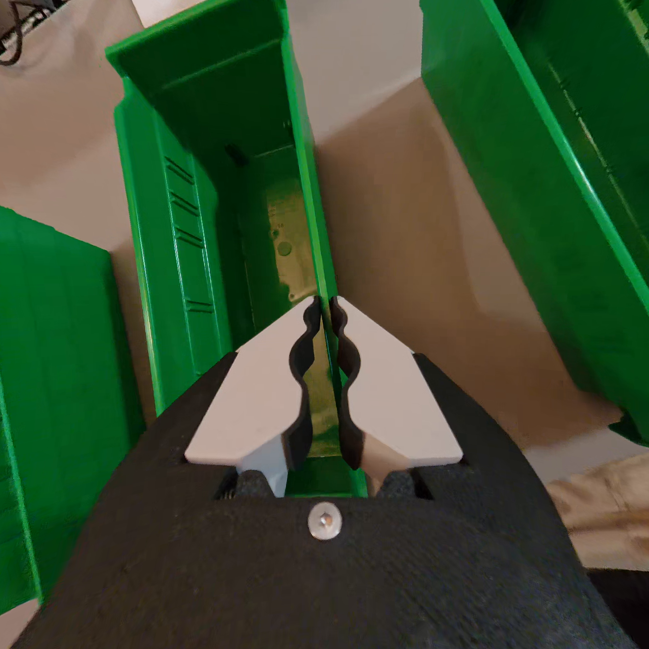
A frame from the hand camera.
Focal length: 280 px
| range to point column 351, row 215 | 24 cm. |
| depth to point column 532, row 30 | 21 cm. |
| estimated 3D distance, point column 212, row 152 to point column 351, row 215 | 12 cm. |
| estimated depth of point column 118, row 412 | 24 cm. |
